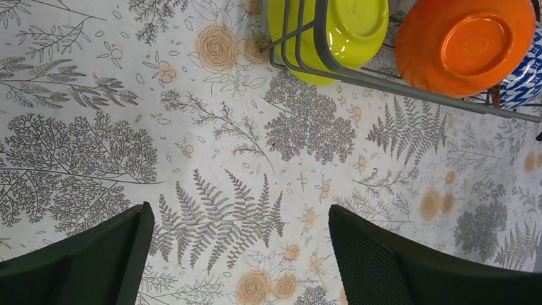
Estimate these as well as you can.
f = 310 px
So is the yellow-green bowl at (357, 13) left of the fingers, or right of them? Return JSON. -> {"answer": "right"}
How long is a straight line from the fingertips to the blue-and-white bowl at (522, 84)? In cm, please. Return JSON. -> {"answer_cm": 36.0}
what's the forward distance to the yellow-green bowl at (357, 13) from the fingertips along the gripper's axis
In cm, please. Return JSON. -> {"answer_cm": 17.0}
